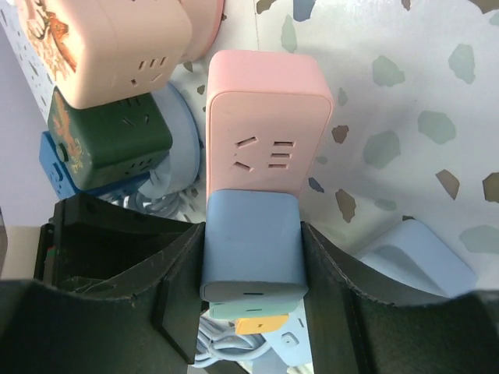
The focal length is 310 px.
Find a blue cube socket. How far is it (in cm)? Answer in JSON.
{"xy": [253, 252], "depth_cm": 12.1}
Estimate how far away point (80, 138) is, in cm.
17.9
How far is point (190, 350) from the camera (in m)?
0.109
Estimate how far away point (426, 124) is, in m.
0.126
